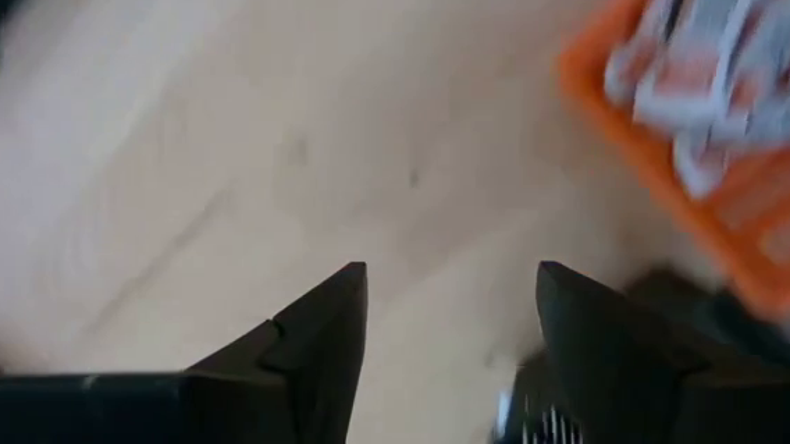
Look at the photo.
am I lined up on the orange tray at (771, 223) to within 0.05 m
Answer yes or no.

no

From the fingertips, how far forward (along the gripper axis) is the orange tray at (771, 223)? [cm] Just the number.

5.4

